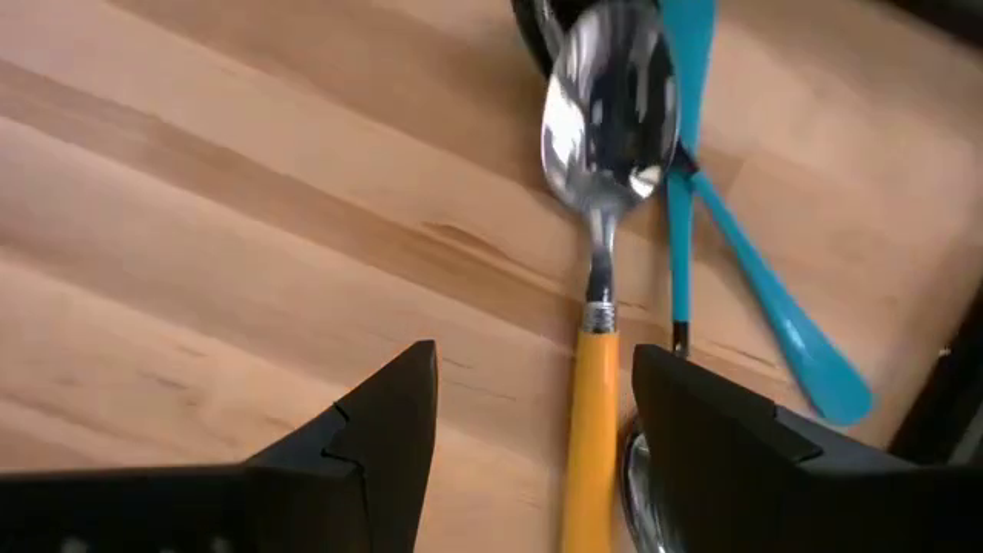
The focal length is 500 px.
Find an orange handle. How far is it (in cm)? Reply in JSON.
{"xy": [592, 452], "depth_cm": 17.0}
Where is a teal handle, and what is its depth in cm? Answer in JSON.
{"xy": [831, 381], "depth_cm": 17.7}
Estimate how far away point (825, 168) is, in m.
0.167
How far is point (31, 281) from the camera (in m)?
0.160
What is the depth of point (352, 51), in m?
0.154
